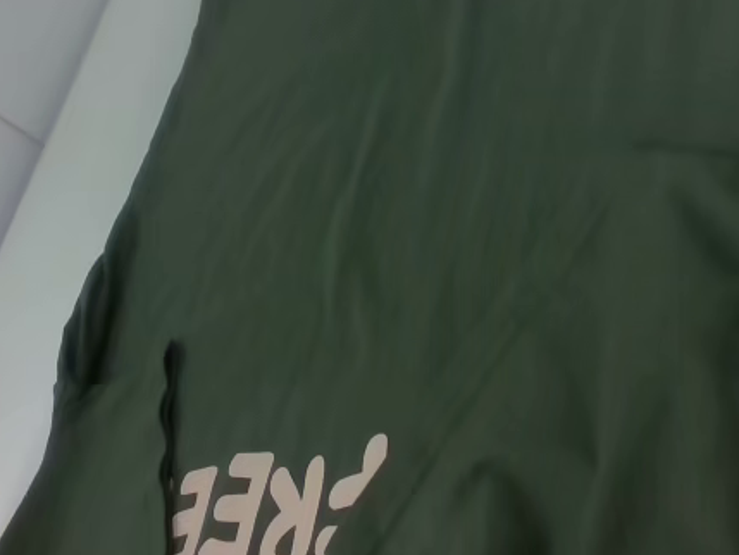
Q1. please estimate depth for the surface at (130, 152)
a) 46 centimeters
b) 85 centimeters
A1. b

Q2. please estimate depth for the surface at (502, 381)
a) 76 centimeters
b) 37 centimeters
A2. b

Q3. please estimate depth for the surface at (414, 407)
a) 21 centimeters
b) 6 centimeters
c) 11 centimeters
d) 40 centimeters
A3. d

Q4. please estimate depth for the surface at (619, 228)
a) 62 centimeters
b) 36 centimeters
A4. b

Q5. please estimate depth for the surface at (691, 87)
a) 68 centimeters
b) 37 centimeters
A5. b

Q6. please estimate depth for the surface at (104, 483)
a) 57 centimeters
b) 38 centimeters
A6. a

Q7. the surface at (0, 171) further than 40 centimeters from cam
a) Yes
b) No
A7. a

